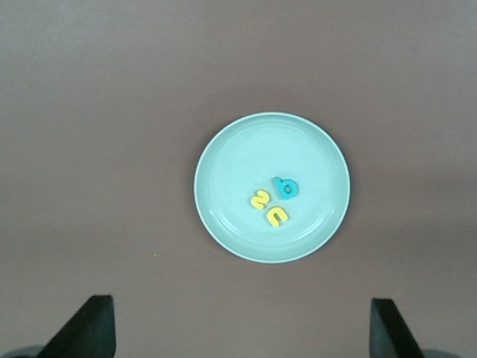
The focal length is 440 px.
What about the blue plate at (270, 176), within 32 centimetres of the jaw tips?
no
